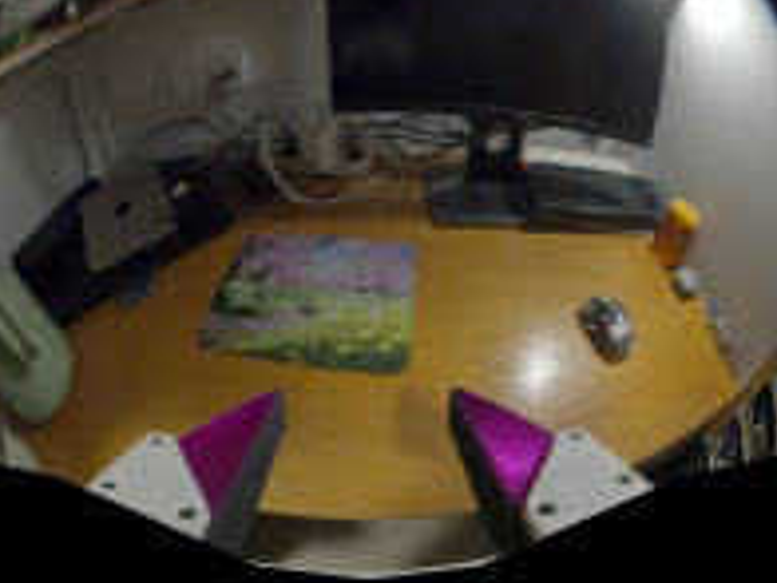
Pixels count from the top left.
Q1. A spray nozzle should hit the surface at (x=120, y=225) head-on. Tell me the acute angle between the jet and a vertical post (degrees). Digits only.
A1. 7

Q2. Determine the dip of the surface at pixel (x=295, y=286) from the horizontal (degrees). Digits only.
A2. 1

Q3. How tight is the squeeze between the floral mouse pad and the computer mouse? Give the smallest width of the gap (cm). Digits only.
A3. 23.5

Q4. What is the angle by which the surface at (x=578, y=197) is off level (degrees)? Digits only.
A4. 14

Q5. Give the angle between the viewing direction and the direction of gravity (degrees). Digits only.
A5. 41

